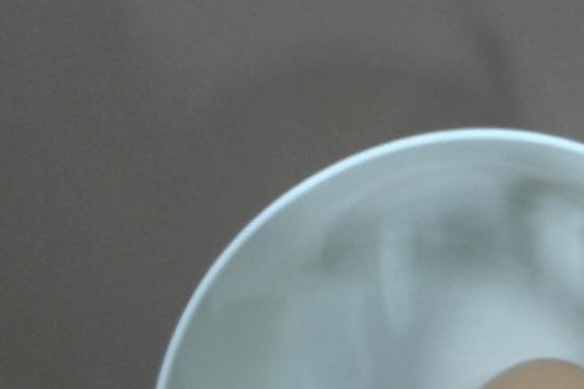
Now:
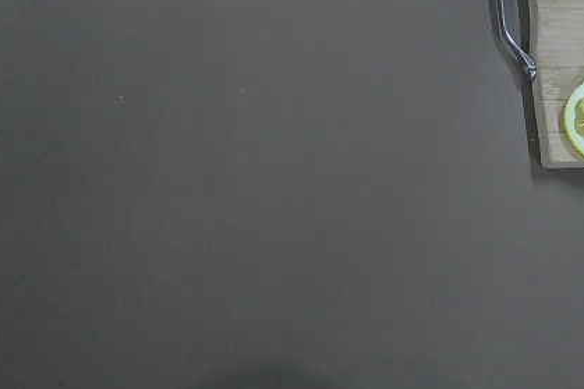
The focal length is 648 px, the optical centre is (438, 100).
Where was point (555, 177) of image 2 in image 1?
out of view
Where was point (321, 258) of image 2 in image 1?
out of view
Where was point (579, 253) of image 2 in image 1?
out of view
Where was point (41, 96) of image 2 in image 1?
out of view
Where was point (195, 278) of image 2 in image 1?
out of view
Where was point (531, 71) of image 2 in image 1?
out of view
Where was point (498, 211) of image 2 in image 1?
out of view
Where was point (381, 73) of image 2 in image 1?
out of view
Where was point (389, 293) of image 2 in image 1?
out of view
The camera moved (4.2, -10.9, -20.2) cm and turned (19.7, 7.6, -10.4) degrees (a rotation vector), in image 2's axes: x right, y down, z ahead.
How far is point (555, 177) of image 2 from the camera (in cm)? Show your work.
Same point in image 1: out of view, so can't triangulate
Estimated depth ≈ 42.4 cm
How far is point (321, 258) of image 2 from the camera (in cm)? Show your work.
Same point in image 1: out of view, so can't triangulate
Estimated depth ≈ 38.0 cm
